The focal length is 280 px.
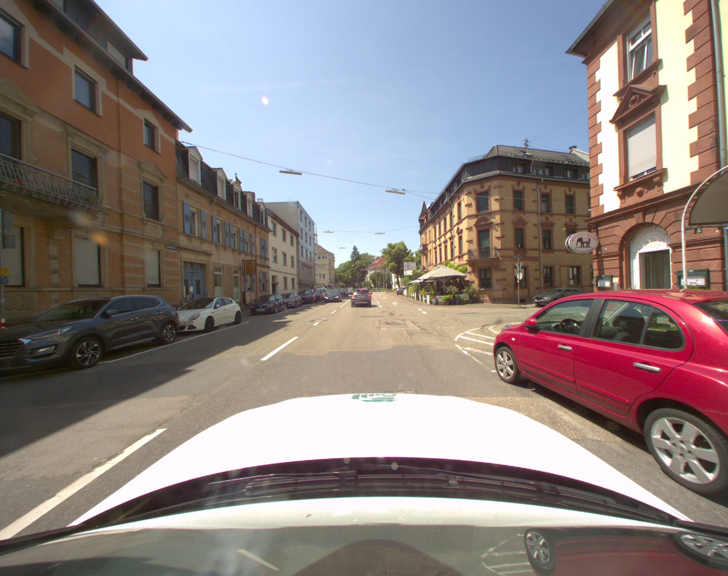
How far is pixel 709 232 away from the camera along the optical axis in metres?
7.21

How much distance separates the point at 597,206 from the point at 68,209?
738 inches

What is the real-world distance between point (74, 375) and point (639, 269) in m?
16.4

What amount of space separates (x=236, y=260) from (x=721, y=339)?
2463 cm

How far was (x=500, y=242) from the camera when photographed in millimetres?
23941

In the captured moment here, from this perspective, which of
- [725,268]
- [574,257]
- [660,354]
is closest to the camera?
[660,354]

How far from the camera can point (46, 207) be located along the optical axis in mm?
8361

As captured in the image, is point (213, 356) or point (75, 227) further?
point (75, 227)

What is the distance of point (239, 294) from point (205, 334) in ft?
42.0

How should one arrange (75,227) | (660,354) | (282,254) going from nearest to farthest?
(660,354)
(75,227)
(282,254)

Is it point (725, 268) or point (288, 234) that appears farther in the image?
point (288, 234)

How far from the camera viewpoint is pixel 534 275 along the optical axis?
24.7 metres

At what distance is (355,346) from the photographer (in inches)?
294

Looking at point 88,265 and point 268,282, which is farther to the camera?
point 268,282

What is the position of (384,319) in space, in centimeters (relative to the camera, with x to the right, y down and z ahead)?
(108, 158, 1422)

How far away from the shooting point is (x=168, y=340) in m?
9.17

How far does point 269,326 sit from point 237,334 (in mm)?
2146

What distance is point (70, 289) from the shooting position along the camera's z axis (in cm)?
1000

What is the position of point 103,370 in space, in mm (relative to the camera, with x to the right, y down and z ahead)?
(-5602, 1763, 6122)

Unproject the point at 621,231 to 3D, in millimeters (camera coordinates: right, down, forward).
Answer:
(9322, -2015, 9803)

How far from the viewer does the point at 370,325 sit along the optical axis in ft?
38.8

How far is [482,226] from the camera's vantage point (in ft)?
81.3

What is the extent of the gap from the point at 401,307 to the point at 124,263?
17.1 meters
